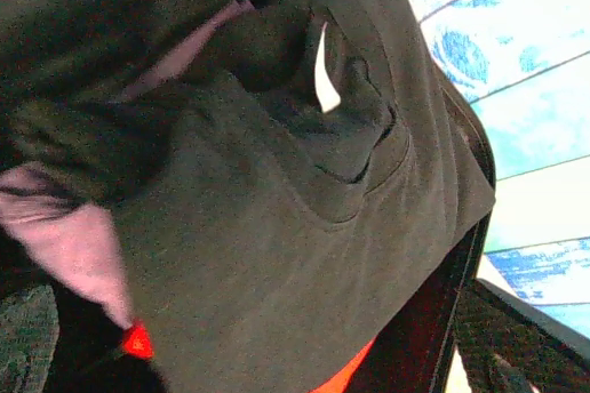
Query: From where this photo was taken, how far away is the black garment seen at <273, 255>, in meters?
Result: 0.187
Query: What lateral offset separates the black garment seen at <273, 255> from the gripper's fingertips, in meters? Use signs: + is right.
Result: +0.008
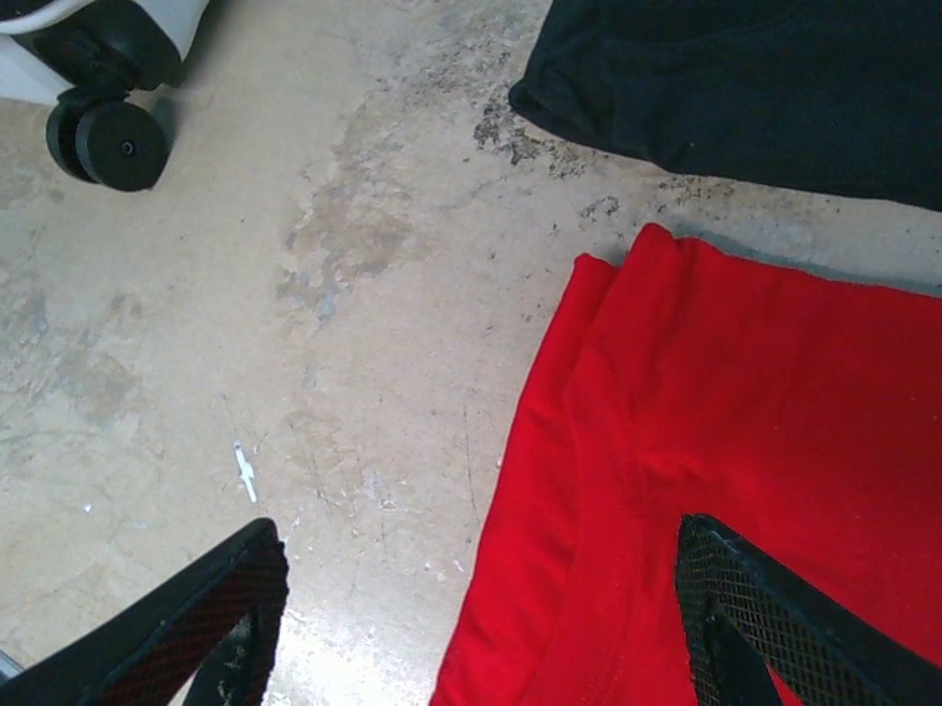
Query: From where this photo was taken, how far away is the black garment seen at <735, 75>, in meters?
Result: 0.283
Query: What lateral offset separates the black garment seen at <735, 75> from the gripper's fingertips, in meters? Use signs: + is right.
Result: +0.126
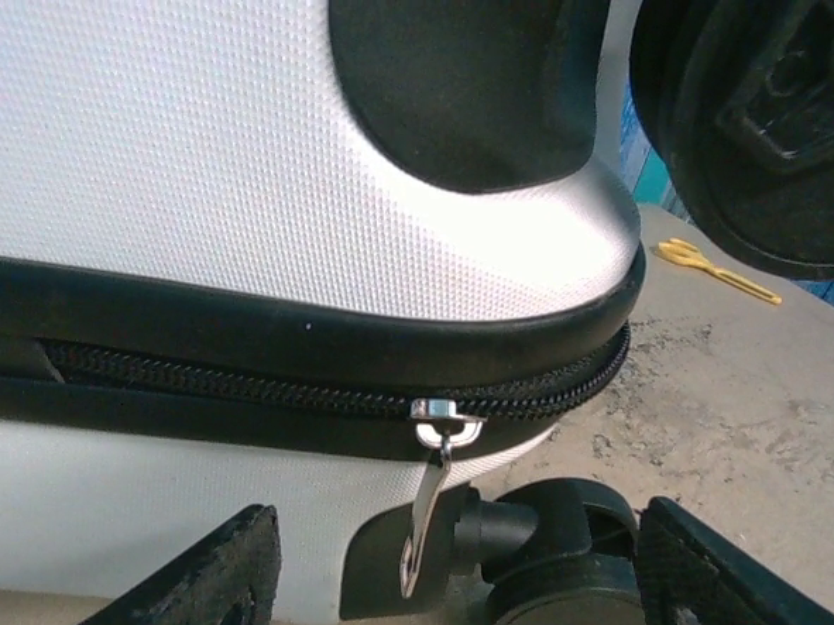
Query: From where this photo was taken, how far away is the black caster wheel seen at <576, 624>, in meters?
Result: 0.165
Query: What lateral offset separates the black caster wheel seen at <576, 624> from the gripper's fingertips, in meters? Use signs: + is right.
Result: +0.036
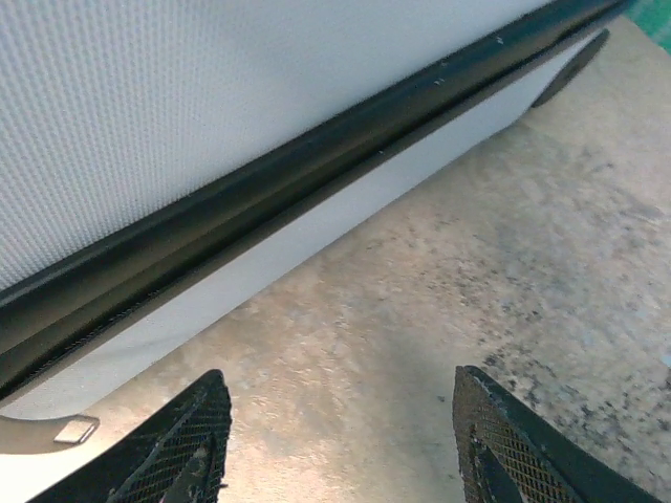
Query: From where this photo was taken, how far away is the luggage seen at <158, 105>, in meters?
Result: 0.073
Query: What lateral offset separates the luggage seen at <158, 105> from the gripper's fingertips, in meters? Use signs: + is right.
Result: -0.033
